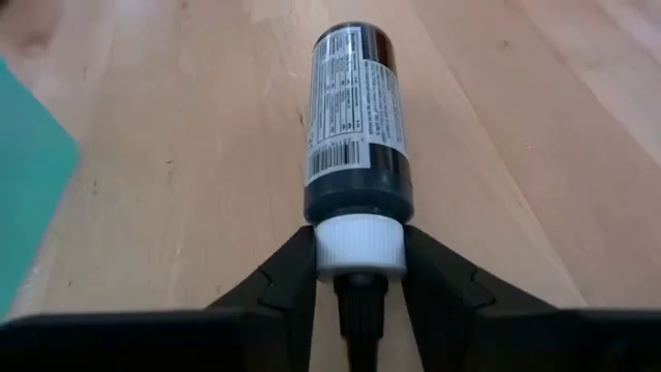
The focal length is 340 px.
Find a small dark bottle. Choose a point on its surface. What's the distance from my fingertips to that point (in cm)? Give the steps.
Where the fingertips would meet: pixel (362, 240), depth ≈ 10.9 cm
Small dark bottle: pixel (358, 194), depth ≈ 9.5 cm
Ahead = object depth − fingertip depth = 9.5 − 10.9 = -1.4 cm
Right of the fingertips ≈ -0.2 cm
Down from the fingertips ≈ -1.5 cm
Total distance = √(ahead² + right² + down²) = √((-1.4)² + (-0.2)² + (-1.5)²) = 2.1 cm
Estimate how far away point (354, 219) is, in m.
0.092
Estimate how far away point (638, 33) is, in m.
0.152
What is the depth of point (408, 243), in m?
0.092
